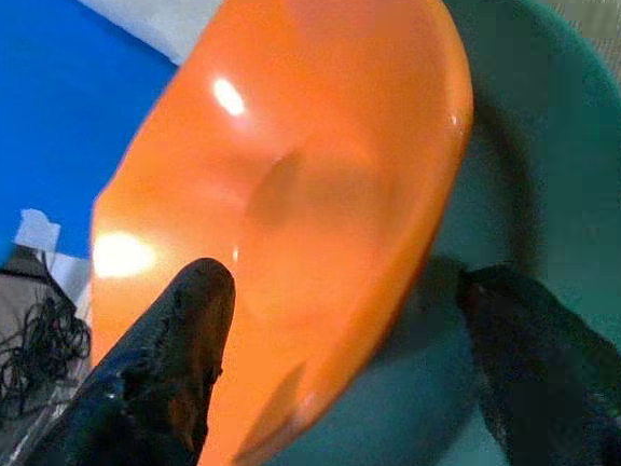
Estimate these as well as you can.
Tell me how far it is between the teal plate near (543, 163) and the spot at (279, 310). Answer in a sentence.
The segment joining the teal plate near (543, 163) and the spot at (279, 310) has a length of 11.0 centimetres.
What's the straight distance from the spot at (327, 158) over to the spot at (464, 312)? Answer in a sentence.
As the crow flies, the spot at (327, 158) to the spot at (464, 312) is 10.8 centimetres.
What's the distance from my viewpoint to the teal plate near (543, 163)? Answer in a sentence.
Measured from the camera, the teal plate near (543, 163) is 10.9 centimetres away.
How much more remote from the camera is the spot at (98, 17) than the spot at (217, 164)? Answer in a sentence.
The front-to-back separation from the spot at (217, 164) back to the spot at (98, 17) is 11.6 centimetres.
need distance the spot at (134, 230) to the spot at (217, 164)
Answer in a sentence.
Between the spot at (134, 230) and the spot at (217, 164), the distance is 5.4 centimetres.
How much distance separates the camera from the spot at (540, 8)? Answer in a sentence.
From where the picture was taken, the spot at (540, 8) is about 12.2 centimetres away.
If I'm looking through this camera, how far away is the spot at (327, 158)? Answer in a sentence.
The depth of the spot at (327, 158) is 18.5 centimetres.
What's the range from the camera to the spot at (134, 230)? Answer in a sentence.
The distance from the camera to the spot at (134, 230) is 22.4 centimetres.
